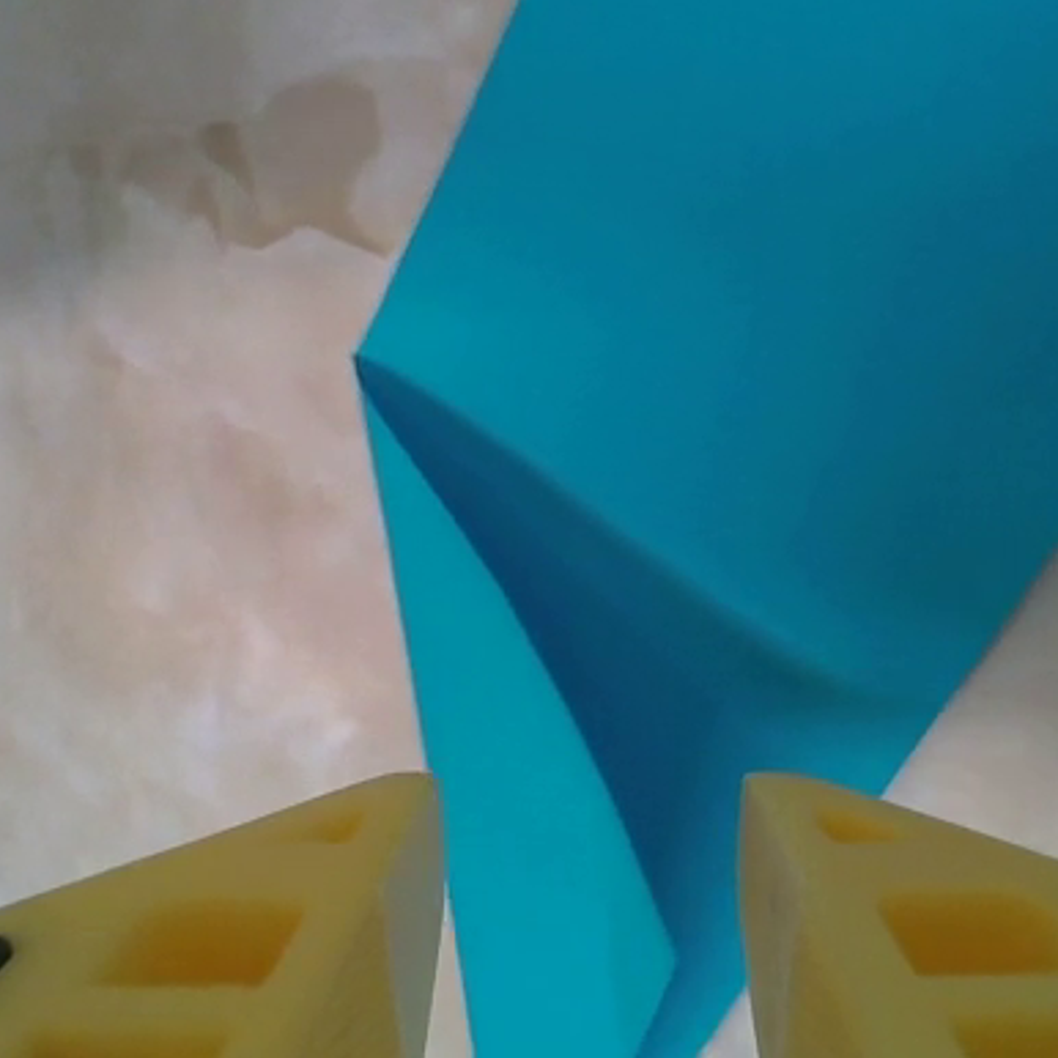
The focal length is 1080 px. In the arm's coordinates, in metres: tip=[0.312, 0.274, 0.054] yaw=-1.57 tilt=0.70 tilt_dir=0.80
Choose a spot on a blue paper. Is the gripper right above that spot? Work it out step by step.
Blue paper: pixel (900, 111)
Where the gripper would land: (776, 712)
Gap right in the picture ≈ 0.016 m
Gap up in the picture ≈ 0.070 m
Picture right, in the arm's axes = (cos(yaw), sin(yaw)) = (cos(-1.57), sin(-1.57)) = (0.001, -1.000)
Picture up, in the arm's axes = (-sin(yaw), cos(yaw)) = (1.000, 0.001)
Move = gap right × picture right + gap up × picture up = 0.016 × (0.001, -1.000) + 0.070 × (1.000, 0.001) = (0.070, -0.016) m
New position = tip + move = (0.312, 0.274) + (0.070, -0.016) = (0.382, 0.258) m
Distance to move = √(0.070² + (-0.016)²) = 0.072 m
Lined up (within 0.02 m)? 0.072 ≥ 0.02, so no
